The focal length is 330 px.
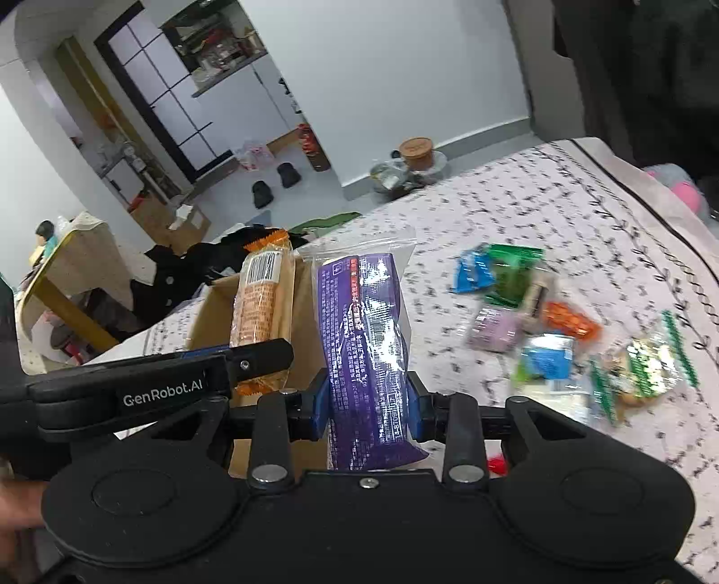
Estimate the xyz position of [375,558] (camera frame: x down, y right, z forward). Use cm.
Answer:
(3.7, 0.1, 3.7)

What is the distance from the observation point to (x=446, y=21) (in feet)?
3.046

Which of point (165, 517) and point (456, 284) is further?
point (456, 284)

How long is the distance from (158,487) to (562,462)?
0.254ft

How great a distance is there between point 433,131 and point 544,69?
0.551 m

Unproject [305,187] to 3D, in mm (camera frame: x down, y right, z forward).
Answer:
(-584, -338, 1714)

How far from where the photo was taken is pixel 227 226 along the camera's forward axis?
6.021 feet

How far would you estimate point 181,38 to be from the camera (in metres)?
1.823

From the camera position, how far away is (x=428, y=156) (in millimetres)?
1192

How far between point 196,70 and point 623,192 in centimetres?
291.0

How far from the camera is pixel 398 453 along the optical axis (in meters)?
0.115

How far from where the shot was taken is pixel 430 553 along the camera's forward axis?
38 mm

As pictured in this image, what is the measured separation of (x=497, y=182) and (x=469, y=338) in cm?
23.2

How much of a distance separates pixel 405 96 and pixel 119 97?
9.156ft

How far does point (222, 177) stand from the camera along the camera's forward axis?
8.334 feet

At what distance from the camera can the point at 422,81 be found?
111.4cm

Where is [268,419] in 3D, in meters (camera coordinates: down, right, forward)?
(0.031, -0.025, 0.078)

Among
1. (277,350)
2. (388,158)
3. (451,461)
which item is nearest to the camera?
(451,461)

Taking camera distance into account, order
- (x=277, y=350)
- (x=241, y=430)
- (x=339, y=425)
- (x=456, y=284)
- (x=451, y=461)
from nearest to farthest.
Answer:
(x=451, y=461)
(x=241, y=430)
(x=339, y=425)
(x=277, y=350)
(x=456, y=284)

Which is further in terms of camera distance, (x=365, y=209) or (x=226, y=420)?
(x=365, y=209)

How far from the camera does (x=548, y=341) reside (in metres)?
0.239

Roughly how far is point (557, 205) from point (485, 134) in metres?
1.160

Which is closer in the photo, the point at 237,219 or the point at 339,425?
the point at 339,425
